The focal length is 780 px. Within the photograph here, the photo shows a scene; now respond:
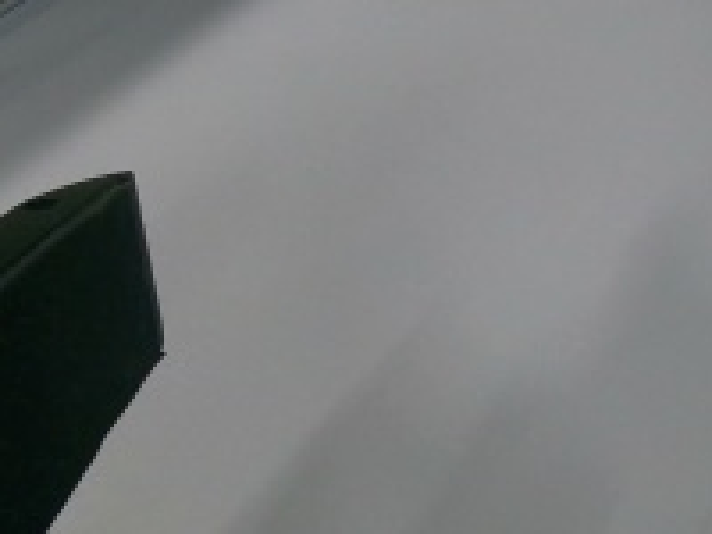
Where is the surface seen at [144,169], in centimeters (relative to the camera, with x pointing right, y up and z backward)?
(-4.5, 2.1, -17.2)

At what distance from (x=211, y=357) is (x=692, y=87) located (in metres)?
0.116

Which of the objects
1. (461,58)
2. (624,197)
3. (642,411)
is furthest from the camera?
(461,58)

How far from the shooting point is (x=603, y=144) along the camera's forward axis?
158 mm

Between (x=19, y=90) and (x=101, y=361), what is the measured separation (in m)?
0.124

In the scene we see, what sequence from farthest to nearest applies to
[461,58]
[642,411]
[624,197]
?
[461,58], [624,197], [642,411]

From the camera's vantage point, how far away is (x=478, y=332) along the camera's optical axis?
0.469 feet

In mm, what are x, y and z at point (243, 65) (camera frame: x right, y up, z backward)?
(-26, 47, -182)

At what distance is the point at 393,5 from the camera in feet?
0.608

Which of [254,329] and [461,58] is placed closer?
[254,329]

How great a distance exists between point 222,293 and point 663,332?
84 millimetres

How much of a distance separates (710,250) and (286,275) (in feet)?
0.272

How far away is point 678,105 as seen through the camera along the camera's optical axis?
0.160 metres

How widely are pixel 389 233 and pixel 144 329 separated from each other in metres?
0.070

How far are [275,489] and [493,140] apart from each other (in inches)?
3.23

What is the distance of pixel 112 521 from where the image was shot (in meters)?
0.138

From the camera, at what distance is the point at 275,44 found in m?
0.184

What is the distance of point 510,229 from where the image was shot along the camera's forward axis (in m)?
0.152

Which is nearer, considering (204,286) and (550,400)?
(550,400)

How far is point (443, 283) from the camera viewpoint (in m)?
0.149

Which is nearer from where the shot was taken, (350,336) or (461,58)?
(350,336)

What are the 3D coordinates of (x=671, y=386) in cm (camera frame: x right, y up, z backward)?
(5.6, -2.1, -13.3)

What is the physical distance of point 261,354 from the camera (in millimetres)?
148
